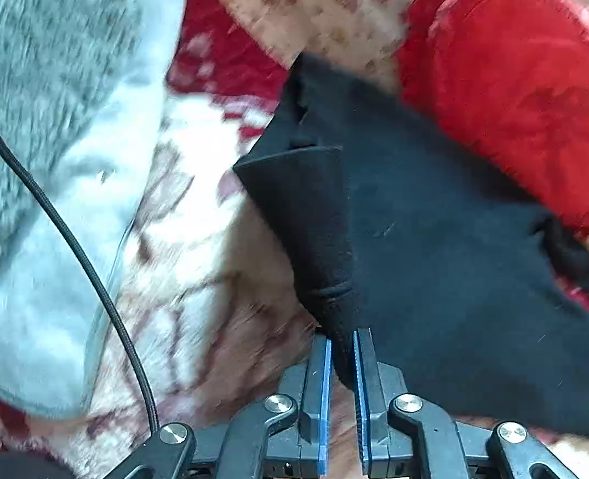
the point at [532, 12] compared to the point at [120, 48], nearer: the point at [120, 48]
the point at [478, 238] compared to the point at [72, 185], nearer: the point at [72, 185]
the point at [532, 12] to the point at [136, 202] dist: 16.6in
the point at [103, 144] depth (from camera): 7.6in
